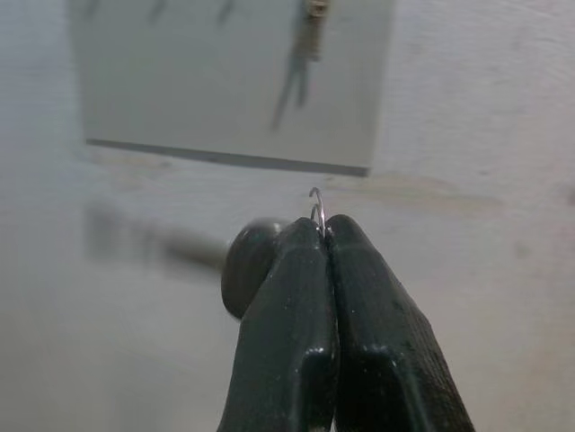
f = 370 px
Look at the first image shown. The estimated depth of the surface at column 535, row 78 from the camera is 294 mm.
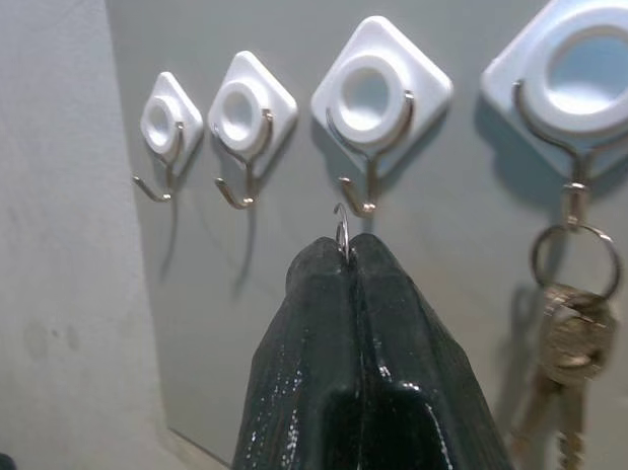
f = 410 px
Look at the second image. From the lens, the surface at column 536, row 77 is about 105 mm away.
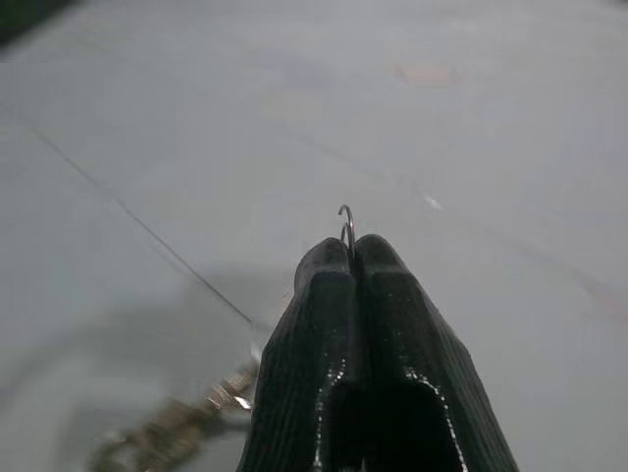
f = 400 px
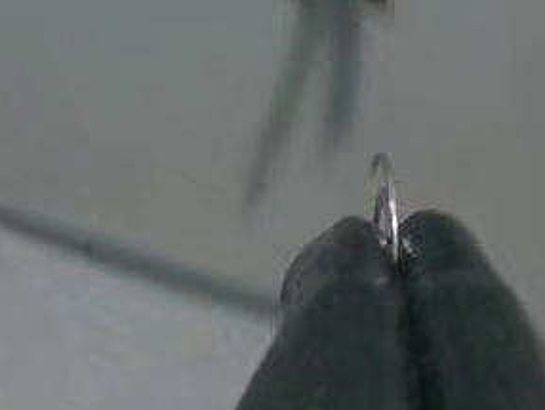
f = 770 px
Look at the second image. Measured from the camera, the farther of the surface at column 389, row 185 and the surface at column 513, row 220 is the surface at column 389, row 185.
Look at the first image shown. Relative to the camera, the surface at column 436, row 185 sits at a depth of 338 mm.
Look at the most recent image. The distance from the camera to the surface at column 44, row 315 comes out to 262 mm.
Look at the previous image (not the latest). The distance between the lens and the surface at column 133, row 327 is 132 mm.
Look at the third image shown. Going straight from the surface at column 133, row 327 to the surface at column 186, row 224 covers 54 mm.
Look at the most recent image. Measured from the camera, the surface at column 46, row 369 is 272 mm away.
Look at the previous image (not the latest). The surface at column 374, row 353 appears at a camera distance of 63 mm.
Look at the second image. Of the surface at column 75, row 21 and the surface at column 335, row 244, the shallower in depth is the surface at column 335, row 244.
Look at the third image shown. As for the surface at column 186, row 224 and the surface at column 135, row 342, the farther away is the surface at column 186, row 224.
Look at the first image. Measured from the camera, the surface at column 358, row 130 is 327 mm away.
